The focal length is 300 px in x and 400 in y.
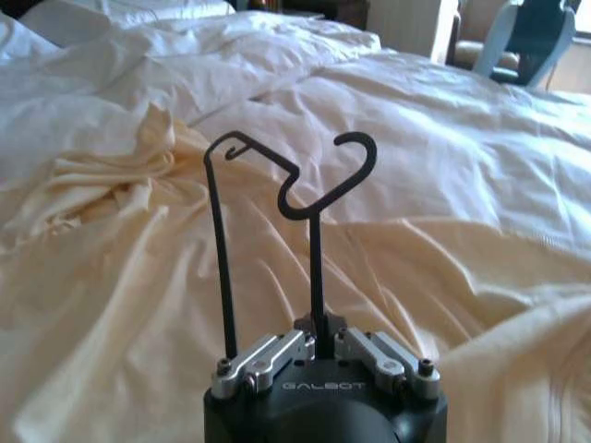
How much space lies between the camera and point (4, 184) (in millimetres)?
377

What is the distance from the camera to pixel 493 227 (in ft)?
1.264

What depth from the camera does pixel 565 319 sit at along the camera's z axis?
276 mm

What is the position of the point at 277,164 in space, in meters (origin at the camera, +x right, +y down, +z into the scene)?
(-0.036, -0.078, 0.497)

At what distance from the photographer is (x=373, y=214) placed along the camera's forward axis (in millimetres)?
437

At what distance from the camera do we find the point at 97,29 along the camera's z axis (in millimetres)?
963

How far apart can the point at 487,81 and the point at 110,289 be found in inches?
48.80

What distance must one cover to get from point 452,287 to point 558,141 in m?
0.574

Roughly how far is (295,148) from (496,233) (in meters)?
0.325

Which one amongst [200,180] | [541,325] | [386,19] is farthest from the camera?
[386,19]

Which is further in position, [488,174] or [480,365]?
[488,174]

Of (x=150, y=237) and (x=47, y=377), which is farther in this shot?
(x=150, y=237)

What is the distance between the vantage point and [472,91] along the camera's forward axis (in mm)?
962

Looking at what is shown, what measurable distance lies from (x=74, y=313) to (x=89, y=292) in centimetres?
2.1

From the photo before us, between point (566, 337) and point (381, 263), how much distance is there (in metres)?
0.171

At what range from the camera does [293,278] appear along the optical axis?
0.328 metres

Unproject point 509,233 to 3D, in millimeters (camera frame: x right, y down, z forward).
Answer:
(272, 6, 386)

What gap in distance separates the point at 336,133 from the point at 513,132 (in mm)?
441

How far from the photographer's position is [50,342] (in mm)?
262

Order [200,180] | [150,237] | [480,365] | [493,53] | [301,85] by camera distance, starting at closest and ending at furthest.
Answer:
[480,365] < [150,237] < [200,180] < [301,85] < [493,53]

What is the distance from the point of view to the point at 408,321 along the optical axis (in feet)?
0.944

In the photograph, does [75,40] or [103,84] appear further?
[75,40]

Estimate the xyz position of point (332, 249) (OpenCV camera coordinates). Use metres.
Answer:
(0.041, 0.020, 0.365)
